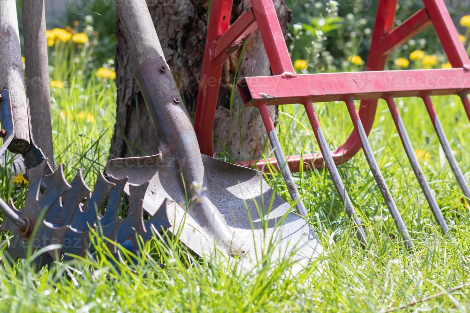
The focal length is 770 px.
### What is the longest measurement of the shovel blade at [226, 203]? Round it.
~30cm

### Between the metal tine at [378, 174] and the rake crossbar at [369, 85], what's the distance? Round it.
~12cm

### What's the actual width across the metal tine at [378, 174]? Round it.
~1cm

